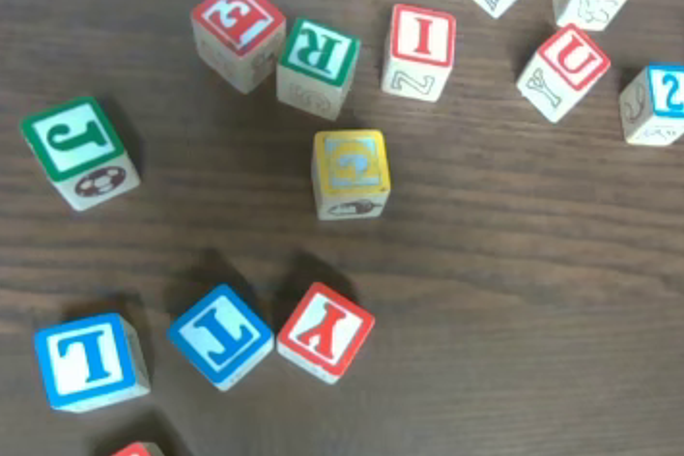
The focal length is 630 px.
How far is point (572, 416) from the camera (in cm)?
30.8
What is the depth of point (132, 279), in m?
0.272
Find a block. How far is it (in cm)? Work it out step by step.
Pixel: (70, 134)
Edges: (46, 172), (114, 133)
Size in pixels = √((114 - 46)² + (172 - 133)²) = 78 px
Actual size ≈ 3.0 cm
Depth = focal length · actual size / size in pixels = 630 · 3.0 / 78 = 24.2 cm
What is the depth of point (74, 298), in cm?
26.5
